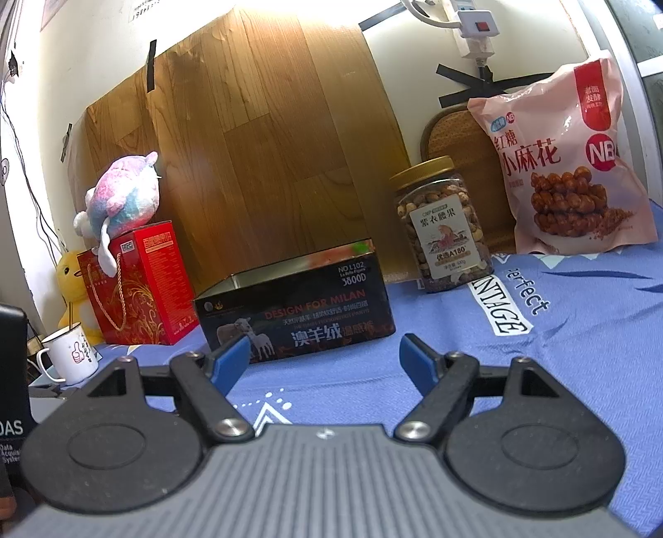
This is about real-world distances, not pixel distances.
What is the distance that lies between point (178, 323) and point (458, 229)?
441 millimetres

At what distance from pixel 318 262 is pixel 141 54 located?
1.850 ft

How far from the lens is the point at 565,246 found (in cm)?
28.5

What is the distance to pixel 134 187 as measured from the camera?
0.42 m

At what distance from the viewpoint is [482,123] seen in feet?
1.16

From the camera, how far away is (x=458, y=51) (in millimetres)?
350

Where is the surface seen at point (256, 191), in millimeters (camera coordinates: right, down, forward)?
(-104, -117, 472)

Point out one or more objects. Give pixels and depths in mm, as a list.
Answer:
- white enamel mug (71, 356): 352 mm
- red gift bag (137, 286): 431 mm

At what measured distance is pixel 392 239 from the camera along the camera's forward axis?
0.45 meters

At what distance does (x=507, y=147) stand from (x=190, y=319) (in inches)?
21.87

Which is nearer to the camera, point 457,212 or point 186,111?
point 457,212

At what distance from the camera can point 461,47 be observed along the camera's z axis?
1.096 ft

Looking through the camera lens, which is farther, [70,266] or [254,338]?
[70,266]

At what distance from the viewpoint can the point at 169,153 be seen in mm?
491

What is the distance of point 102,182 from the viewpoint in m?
0.40

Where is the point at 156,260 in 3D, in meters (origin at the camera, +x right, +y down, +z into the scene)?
(-0.266, -0.008, 0.445)

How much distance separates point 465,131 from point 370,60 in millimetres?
172

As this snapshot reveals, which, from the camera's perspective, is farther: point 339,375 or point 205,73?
point 205,73
